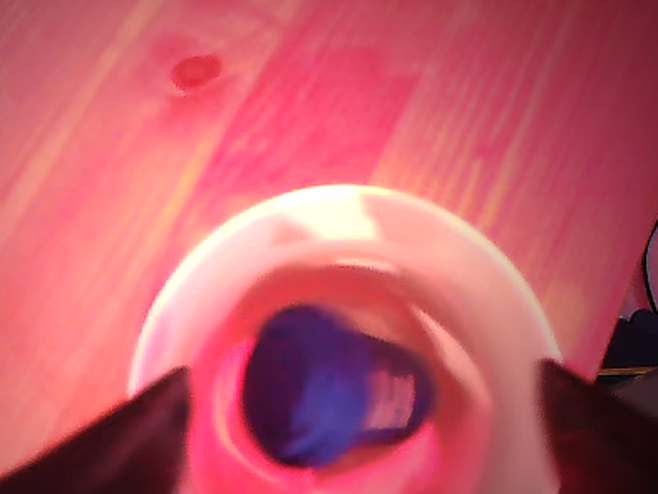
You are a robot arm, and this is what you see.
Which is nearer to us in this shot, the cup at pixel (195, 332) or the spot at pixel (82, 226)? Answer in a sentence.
The cup at pixel (195, 332) is the nearer one.

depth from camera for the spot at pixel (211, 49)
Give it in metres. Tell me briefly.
Looks like 0.241 metres.

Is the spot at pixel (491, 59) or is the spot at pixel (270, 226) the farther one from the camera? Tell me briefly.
Looks like the spot at pixel (491, 59).

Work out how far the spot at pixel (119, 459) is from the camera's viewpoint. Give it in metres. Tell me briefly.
0.099 metres.

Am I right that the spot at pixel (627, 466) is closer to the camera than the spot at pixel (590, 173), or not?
yes

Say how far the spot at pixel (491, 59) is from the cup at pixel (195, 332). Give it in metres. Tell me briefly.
approx 0.146 metres

